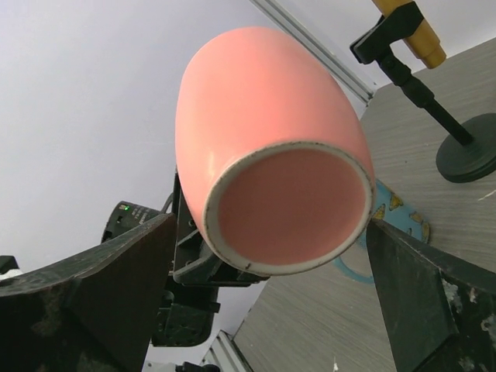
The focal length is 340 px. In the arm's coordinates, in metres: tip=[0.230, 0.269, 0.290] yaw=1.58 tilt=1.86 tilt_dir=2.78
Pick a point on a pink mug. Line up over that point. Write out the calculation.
Pink mug: at (274, 160)
Going straight down, the gripper lands: below the image
Error right in the image ~ 0.036 m
Error up in the image ~ -0.038 m, ignoring height (the point only appears above the landing spot because of the viewpoint)
Image right, in the arm's axes = (cos(yaw), sin(yaw)) = (cos(1.58), sin(1.58)) = (-0.009, 1.000)
Image up, in the arm's axes = (-sin(yaw), cos(yaw)) = (-1.000, -0.009)
Move = error right * image right + error up * image up = 0.036 * (-0.009, 1.000) + (-0.038) * (-1.000, -0.009) = (0.038, 0.036) m
New position = tip + move = (0.230, 0.269) + (0.038, 0.036) = (0.268, 0.305) m
Distance to move = sqrt(0.038**2 + 0.036**2) = 0.052 m
Lined up already (within 0.02 m)? 0.052 >= 0.02, so no
